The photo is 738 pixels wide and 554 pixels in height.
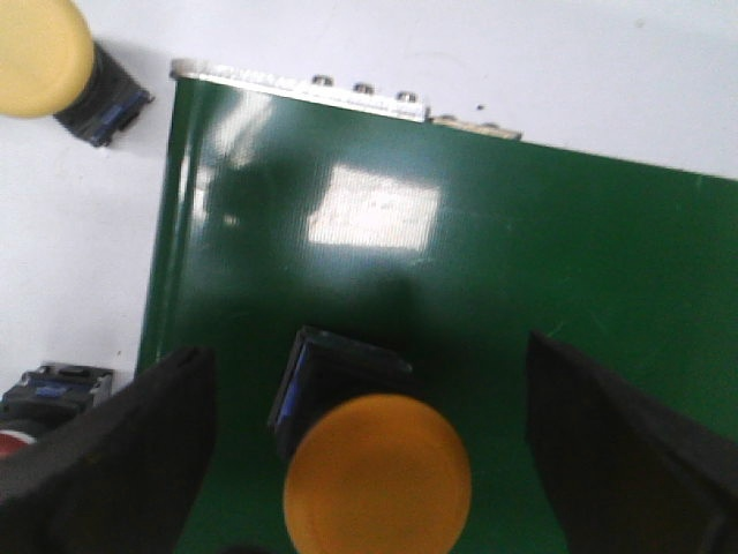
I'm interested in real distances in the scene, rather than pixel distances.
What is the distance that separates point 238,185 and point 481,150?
0.257 feet

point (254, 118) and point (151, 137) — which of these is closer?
point (254, 118)

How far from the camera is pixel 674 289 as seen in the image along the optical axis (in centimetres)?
19.9

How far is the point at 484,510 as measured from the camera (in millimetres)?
198

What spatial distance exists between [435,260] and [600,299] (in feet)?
0.20

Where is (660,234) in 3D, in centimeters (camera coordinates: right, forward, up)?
(10.0, 19.6, 0.6)

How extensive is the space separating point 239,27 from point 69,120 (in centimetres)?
7.9

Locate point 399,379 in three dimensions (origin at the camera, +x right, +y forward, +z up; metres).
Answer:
(0.008, 0.150, -0.034)

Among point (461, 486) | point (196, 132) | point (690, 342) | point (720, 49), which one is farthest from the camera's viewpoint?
point (720, 49)

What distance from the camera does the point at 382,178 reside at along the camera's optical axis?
7.12 inches

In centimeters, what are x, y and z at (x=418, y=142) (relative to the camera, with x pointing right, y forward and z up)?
(1.5, 18.1, 3.5)

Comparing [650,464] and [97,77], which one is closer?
[650,464]

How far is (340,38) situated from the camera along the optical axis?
240 mm

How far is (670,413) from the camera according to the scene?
0.08 m

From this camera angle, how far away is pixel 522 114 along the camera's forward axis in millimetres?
255

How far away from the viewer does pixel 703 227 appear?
0.20 metres

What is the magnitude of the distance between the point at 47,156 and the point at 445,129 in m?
0.16

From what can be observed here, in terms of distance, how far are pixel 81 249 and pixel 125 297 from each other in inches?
1.02

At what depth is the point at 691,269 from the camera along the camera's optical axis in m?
0.20

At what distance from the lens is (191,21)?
0.760 ft

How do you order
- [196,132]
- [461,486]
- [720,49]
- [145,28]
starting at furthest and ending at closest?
[720,49] > [145,28] > [196,132] > [461,486]

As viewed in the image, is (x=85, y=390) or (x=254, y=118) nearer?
(x=254, y=118)

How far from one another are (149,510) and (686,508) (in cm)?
7.4
